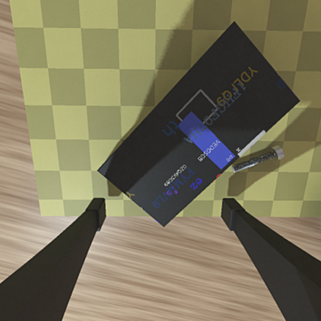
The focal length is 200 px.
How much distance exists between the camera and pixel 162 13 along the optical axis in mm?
139

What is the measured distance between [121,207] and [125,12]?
15.1cm

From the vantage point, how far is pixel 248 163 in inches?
6.34

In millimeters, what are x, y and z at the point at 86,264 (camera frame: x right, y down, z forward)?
(-72, 101, 188)

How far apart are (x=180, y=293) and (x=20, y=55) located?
0.253 meters

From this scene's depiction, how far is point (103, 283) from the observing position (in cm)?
19.5

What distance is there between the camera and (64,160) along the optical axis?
162mm

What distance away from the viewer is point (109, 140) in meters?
0.159

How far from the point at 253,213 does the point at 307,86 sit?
0.368ft

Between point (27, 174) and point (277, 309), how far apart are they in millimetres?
281

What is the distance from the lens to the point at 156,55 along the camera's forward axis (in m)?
0.145

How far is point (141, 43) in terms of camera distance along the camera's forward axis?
143mm

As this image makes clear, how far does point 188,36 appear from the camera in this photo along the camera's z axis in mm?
143

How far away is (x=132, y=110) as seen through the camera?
154 millimetres

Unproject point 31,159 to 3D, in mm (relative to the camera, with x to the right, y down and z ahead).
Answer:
(-108, -1, 161)

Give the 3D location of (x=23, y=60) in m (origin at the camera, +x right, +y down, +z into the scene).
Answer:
(-0.101, -0.074, 0.142)

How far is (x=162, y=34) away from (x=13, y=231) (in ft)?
0.690
